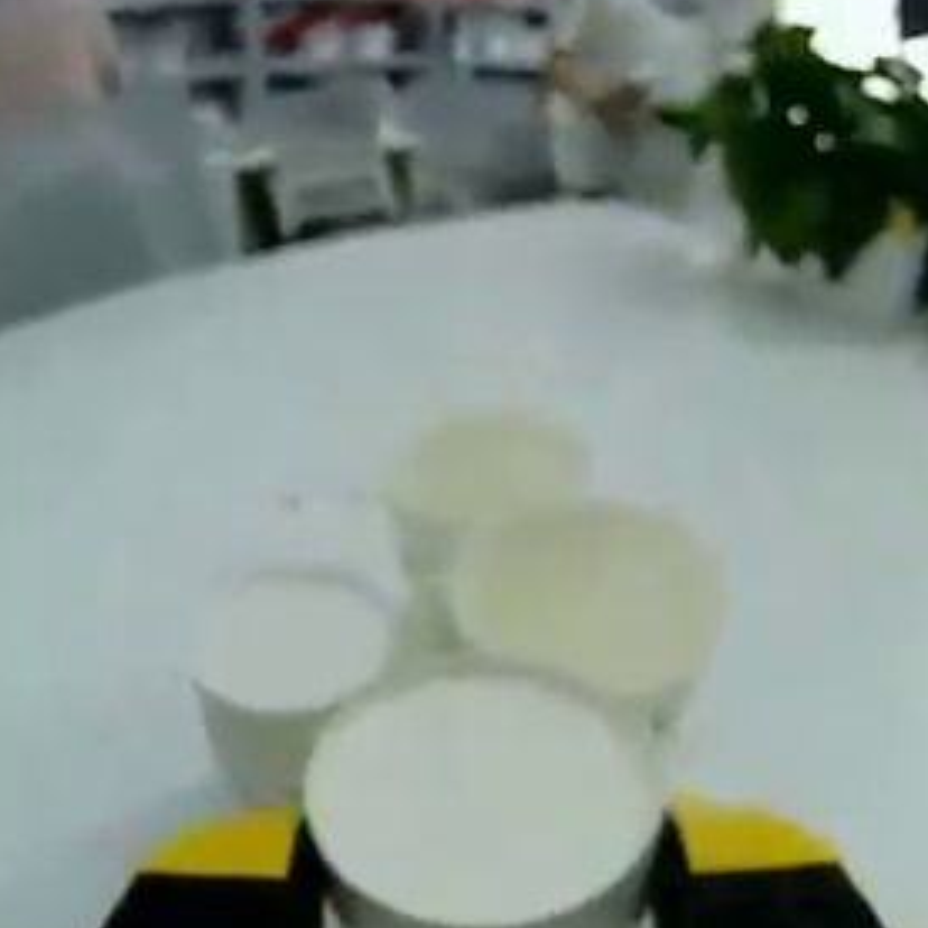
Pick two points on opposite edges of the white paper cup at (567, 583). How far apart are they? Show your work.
True span: about 7.2 cm
Edge pixels: (470, 541), (710, 647)
Apparent span = sqrt((710 - 470)^2 + (647 - 541)^2) = 262 px
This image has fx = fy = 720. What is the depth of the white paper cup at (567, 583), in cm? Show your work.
Depth = focal length * true span / apparent span = 720 * 7.2 / 262 = 19.8 cm
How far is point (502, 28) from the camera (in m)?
4.958
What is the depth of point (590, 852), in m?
0.085
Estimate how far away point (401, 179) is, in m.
2.696
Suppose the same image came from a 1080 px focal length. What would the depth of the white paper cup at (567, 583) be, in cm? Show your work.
Depth = focal length * true span / apparent span = 1080 * 7.2 / 262 = 29.7 cm
